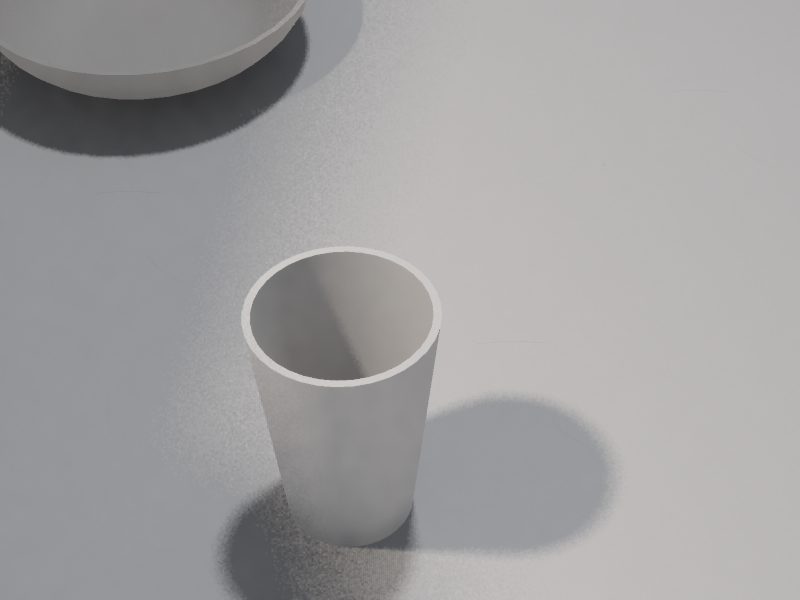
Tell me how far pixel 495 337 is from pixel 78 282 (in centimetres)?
19.2

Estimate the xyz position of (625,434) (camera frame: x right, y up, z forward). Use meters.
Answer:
(0.093, -0.056, 0.681)

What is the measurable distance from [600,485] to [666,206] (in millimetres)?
177

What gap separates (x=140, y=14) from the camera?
89.7cm

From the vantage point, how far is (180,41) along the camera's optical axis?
87.9 centimetres

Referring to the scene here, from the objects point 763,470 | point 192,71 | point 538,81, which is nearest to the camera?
point 763,470

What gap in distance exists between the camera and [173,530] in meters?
0.65

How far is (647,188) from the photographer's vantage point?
0.79 metres

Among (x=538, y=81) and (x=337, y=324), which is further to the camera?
(x=538, y=81)

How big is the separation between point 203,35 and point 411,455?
35.1cm

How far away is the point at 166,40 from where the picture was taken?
88.0 cm

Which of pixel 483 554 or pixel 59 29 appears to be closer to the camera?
pixel 483 554

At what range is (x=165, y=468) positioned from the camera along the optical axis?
0.67m

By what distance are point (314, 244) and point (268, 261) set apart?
0.02 metres

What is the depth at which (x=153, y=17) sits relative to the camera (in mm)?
895

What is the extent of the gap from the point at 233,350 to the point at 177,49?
0.22 metres

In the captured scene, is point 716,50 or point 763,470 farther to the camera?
point 716,50

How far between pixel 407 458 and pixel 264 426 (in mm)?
94

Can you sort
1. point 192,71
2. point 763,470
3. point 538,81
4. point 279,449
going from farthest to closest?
1. point 538,81
2. point 192,71
3. point 763,470
4. point 279,449

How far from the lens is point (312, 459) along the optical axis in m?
0.60

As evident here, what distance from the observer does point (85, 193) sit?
796 mm

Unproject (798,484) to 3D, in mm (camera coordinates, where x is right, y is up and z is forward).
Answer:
(160, -74, 661)

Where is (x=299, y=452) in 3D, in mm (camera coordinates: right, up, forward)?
(-37, -56, 599)
